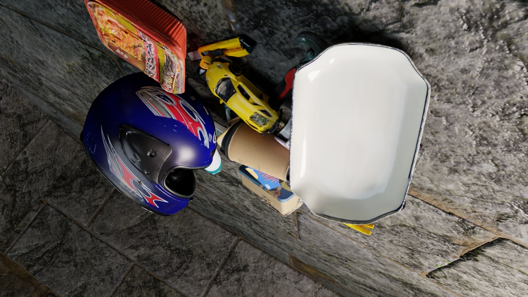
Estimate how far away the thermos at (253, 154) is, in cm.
70.6
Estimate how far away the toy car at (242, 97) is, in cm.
63.9
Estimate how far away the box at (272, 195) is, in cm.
91.7
